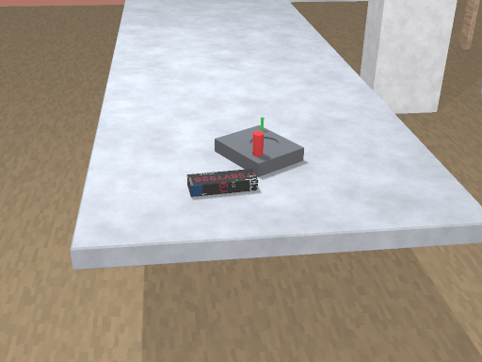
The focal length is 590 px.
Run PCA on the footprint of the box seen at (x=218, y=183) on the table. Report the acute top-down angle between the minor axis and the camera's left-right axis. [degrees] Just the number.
77
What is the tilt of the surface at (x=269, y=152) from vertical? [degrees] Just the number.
86
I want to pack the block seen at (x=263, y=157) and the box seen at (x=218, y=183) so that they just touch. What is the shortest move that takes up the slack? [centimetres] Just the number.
1.0
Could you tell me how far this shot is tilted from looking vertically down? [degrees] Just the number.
61
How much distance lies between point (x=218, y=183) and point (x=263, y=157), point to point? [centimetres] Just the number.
8.7
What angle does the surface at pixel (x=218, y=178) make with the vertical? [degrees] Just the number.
88
